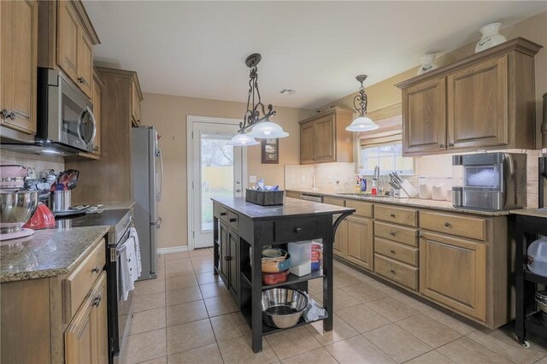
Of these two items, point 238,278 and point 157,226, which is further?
point 157,226

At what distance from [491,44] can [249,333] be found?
9.97 feet

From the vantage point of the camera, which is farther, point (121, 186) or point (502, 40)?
point (121, 186)

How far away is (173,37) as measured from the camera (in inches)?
96.0

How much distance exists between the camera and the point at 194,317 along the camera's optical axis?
2254mm

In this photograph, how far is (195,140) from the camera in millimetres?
4246

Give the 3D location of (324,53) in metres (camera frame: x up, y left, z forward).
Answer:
(1.37, -0.54, 2.79)

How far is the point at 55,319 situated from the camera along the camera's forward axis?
87cm

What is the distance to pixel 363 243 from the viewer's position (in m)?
3.08

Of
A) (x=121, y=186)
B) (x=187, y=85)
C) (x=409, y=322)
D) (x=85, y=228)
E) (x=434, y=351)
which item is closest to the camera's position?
(x=85, y=228)

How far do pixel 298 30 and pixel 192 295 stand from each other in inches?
108

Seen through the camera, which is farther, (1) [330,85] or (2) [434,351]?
(1) [330,85]

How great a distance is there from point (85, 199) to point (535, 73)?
4279 mm

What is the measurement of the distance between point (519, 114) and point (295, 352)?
2455mm

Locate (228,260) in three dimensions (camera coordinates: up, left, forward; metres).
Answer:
(-0.74, 0.43, 2.50)

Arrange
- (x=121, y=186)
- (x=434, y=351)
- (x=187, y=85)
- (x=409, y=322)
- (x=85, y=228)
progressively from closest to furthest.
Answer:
(x=85, y=228), (x=434, y=351), (x=409, y=322), (x=121, y=186), (x=187, y=85)

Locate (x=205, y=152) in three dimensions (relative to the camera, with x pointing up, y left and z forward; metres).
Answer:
(0.49, 1.13, 4.35)

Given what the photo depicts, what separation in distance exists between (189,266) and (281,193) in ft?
6.42

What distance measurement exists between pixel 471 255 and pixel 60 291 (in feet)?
8.30

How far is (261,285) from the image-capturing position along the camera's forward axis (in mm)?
1804

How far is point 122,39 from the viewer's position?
2.46m

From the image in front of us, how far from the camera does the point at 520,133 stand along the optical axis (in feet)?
6.72

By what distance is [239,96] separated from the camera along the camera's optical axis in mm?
4195
